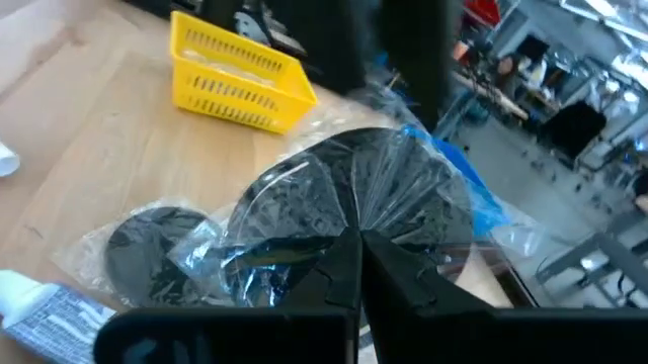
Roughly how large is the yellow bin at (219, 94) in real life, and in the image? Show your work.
True size ≈ 13.8 cm
Opposite edges: (172, 56), (308, 110)
Size in the image = √((308 − 172)² + (110 − 56)²) = 146 px
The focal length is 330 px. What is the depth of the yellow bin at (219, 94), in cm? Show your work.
Depth = focal length × true size ÷ size in the image = 330 × 13.8 ÷ 146 = 31.2 cm
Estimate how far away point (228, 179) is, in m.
0.289
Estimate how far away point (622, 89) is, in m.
3.638
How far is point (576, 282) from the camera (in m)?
2.405
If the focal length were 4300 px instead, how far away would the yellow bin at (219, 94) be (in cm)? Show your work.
Depth = focal length × true size ÷ size in the image = 4300 × 13.8 ÷ 146 = 406.4 cm
